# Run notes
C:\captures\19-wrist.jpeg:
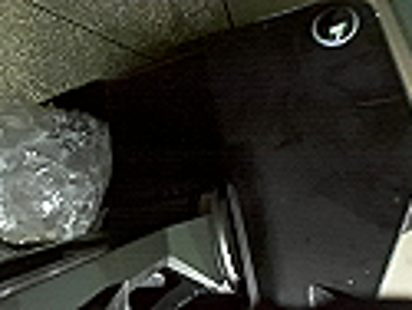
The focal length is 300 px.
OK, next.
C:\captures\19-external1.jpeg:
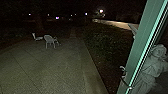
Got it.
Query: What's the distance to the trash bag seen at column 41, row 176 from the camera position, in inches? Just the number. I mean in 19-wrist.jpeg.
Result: 10.0
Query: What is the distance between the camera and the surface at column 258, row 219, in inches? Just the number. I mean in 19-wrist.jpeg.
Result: 15.2
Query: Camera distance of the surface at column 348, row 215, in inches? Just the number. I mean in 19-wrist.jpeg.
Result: 14.5
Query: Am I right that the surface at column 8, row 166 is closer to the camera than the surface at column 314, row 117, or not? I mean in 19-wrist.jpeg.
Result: yes
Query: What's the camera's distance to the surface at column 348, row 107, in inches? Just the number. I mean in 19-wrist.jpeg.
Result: 15.2
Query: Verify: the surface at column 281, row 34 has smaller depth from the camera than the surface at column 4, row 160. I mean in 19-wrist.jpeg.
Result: no
